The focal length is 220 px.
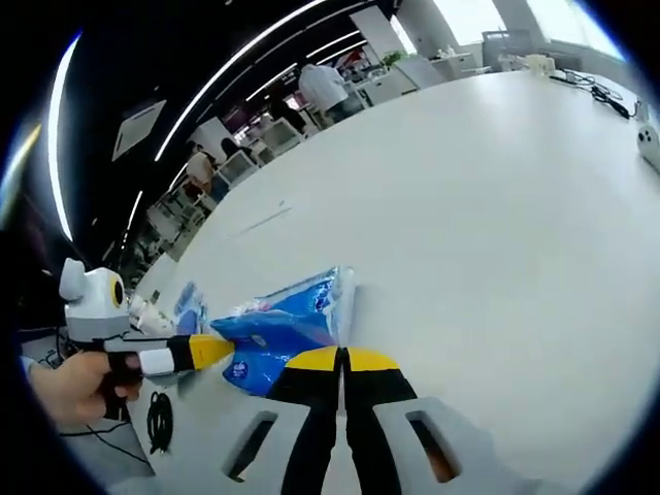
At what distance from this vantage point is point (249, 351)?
6.29 inches

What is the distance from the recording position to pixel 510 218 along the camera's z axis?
14.2cm

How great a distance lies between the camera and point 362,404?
0.202 feet

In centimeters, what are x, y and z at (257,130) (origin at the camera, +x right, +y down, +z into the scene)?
(-130.8, -191.9, 288.2)

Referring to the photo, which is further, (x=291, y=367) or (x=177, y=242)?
(x=177, y=242)

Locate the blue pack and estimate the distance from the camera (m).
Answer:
(284,330), 0.135 m

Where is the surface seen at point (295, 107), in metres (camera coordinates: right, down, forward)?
(-0.648, -2.091, 2.616)

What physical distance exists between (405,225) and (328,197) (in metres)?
0.164

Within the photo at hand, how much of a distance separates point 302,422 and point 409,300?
0.120 meters

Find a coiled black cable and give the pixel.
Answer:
[159,421]

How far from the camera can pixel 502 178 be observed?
0.172 m

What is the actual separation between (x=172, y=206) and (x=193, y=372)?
5844mm

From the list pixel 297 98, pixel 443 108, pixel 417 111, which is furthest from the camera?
pixel 297 98

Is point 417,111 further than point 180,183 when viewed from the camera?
No

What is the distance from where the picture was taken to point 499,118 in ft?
0.808

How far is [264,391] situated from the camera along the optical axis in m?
0.134

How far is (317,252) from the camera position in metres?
0.253

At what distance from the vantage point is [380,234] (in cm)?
21.6

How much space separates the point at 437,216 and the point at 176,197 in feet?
19.564
